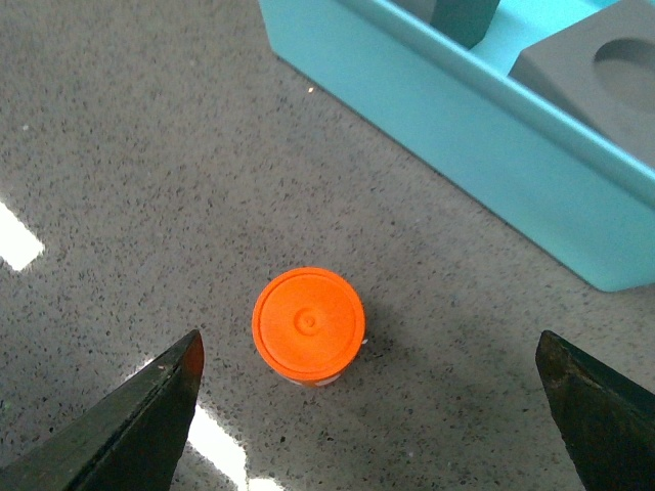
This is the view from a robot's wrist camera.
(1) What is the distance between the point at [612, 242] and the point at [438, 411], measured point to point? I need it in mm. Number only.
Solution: 126
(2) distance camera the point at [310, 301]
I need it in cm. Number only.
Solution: 16.3
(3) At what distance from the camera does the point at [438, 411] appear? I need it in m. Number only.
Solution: 0.221
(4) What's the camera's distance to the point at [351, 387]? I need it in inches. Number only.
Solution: 8.8
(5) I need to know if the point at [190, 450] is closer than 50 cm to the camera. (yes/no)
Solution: yes
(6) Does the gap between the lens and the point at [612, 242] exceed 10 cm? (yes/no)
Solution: yes
